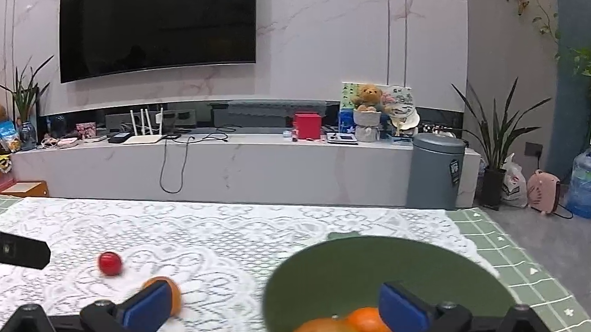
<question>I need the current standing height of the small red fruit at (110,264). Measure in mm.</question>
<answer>25 mm</answer>
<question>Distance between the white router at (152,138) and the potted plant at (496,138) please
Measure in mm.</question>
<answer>1890 mm</answer>
